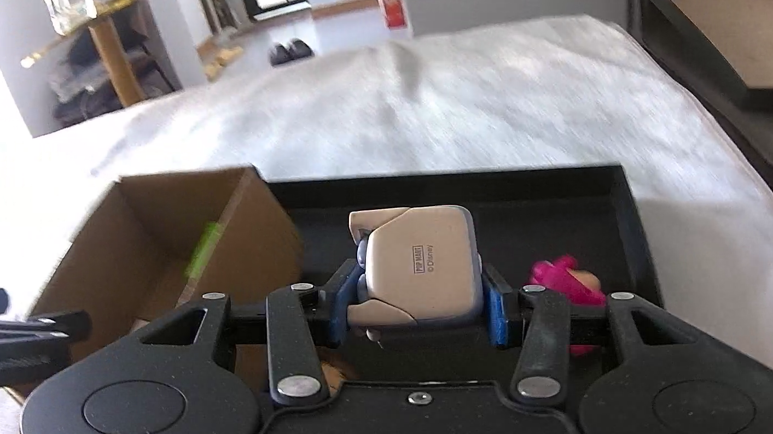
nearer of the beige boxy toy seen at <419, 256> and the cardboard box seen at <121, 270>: the beige boxy toy
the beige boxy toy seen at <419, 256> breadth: 3.1 centimetres
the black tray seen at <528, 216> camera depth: 28.1 centimetres
